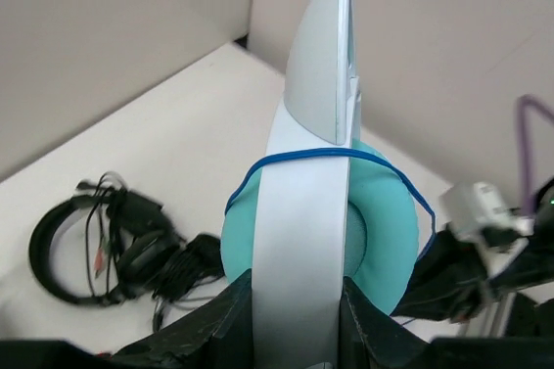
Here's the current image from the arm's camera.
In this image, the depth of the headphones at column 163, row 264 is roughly 49 centimeters.
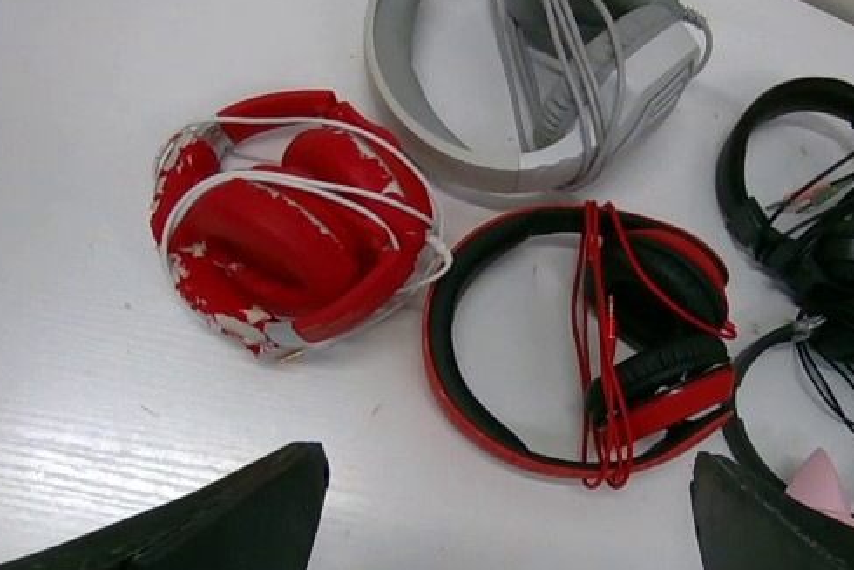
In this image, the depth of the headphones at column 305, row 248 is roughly 31 centimeters.
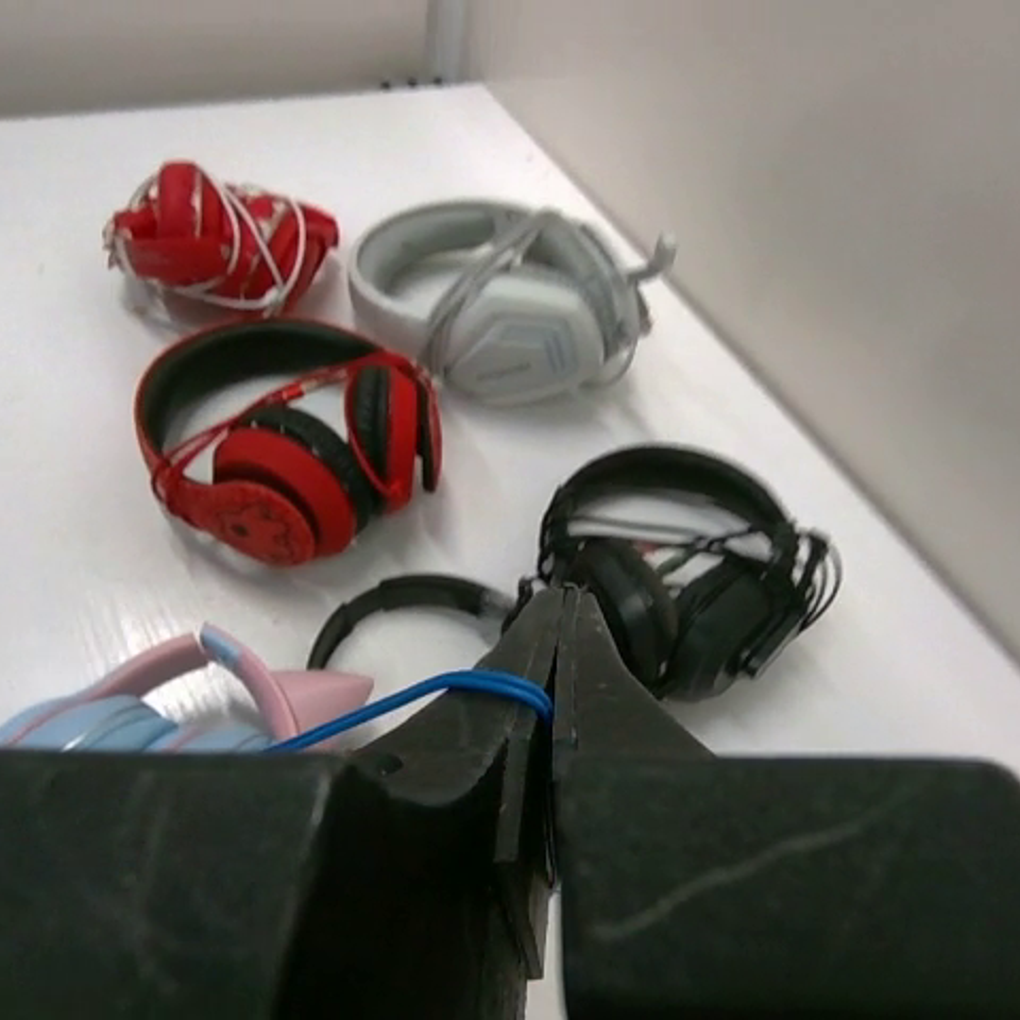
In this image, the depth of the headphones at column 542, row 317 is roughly 53 centimeters.
